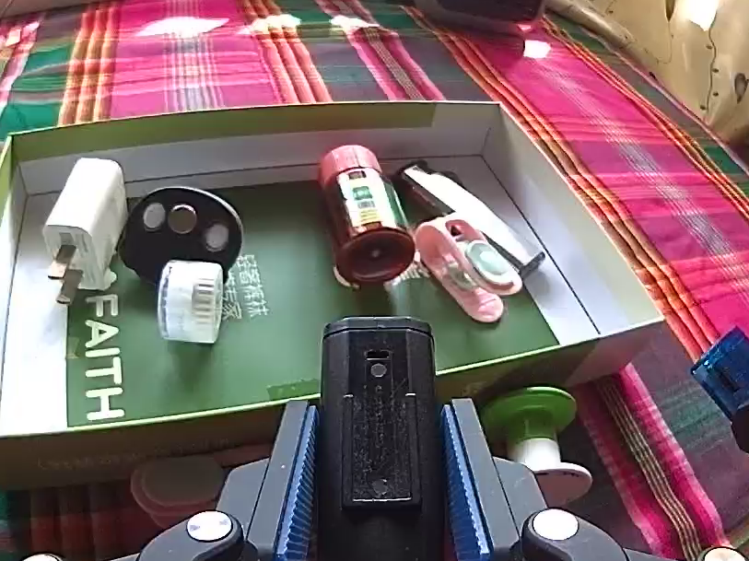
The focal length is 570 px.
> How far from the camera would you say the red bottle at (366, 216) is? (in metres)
It's about 0.210 metres away.
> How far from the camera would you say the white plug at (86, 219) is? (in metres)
It's about 0.181 metres away.
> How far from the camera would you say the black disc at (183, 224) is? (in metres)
It's about 0.200 metres away.
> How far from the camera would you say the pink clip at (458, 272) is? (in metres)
It's about 0.233 metres away.
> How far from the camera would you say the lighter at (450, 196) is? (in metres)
It's about 0.260 metres away.
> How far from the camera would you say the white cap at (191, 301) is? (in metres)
It's about 0.176 metres away.
